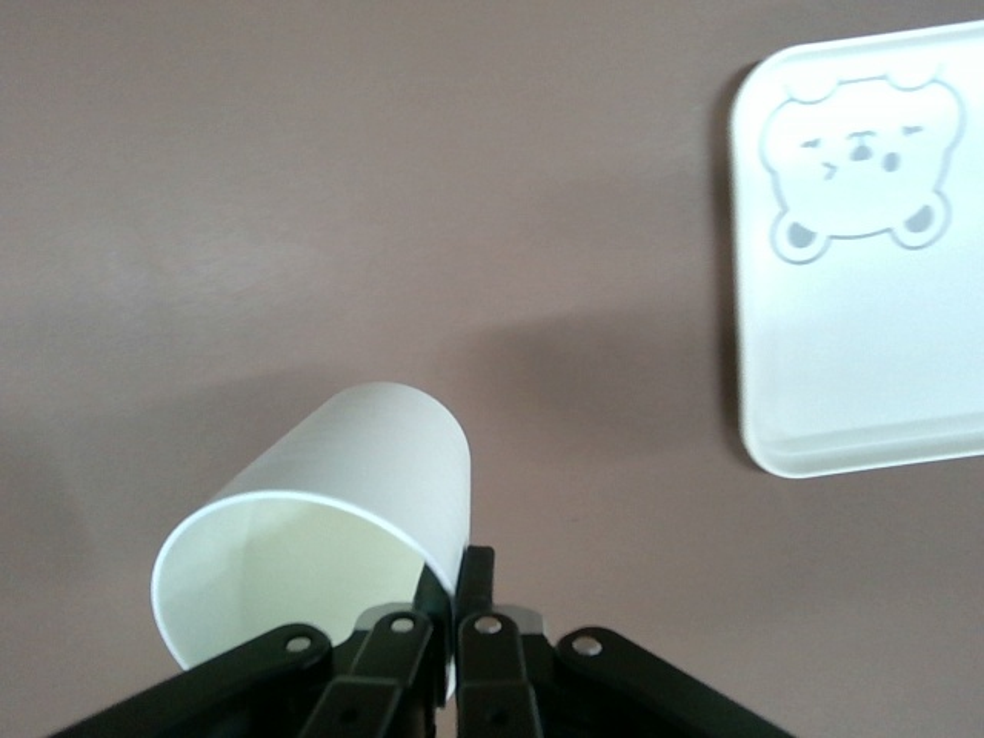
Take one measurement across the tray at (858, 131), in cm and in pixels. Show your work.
Actual size ≈ 22.2 cm
Edges: (857, 39), (857, 469)
Apparent size = 469 − 39 = 430 px
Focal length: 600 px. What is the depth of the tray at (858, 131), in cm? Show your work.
Distance = focal length × actual size ÷ apparent size = 600 × 22.2 ÷ 430 = 31.0 cm
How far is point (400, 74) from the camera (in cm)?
29.0
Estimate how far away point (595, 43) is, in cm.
28.8
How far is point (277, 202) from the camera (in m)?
0.30
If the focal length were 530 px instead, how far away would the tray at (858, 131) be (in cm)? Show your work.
Distance = focal length × actual size ÷ apparent size = 530 × 22.2 ÷ 430 = 27.4 cm
